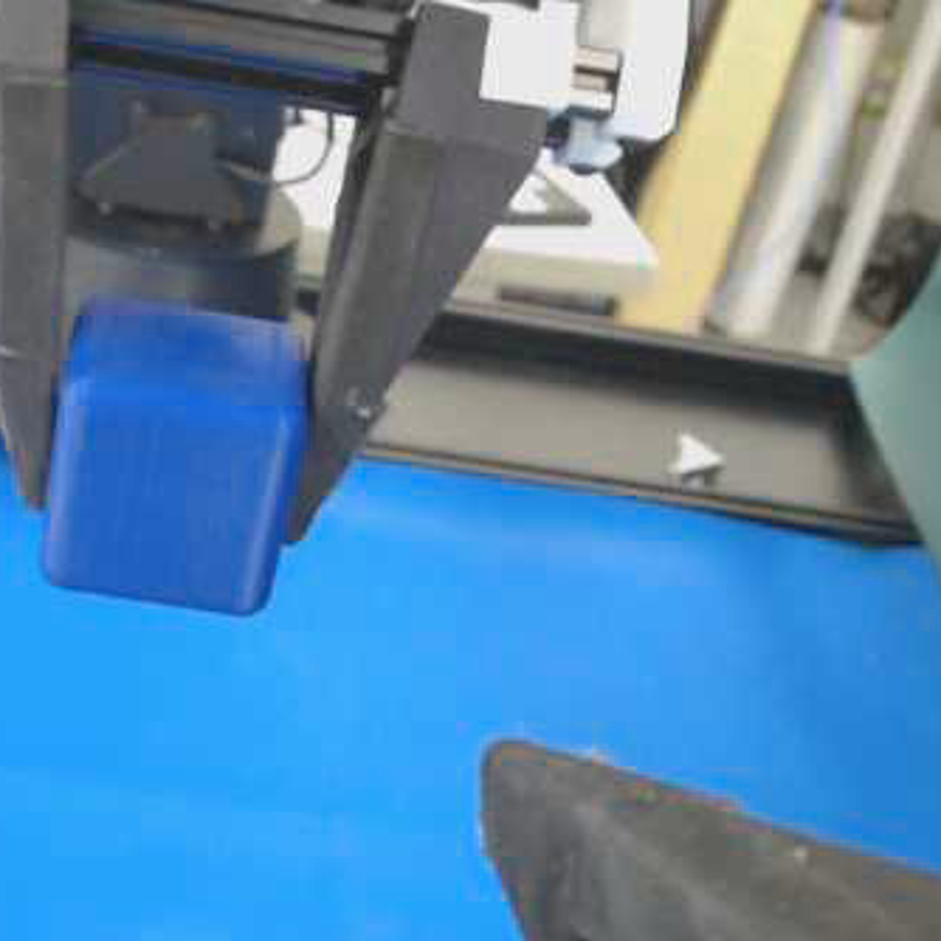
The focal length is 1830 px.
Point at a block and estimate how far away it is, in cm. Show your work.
Pixel: (184, 421)
Opposite edges: (56, 437), (296, 475)
Apparent size = √((296 − 56)² + (475 − 437)²) = 243 px
Actual size ≈ 3.5 cm
Distance = focal length × actual size / apparent size = 1830 × 3.5 / 243 = 26.4 cm
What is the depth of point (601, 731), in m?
0.671
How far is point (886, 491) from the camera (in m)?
0.870
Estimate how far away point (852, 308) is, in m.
2.727
